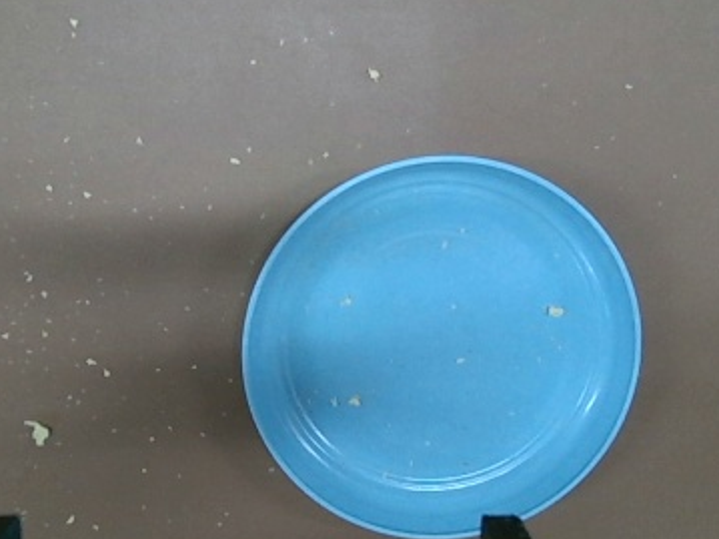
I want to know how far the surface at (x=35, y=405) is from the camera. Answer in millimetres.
398 mm.
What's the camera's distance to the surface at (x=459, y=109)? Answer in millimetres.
393 mm.
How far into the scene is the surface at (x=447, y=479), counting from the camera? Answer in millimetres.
423 mm.
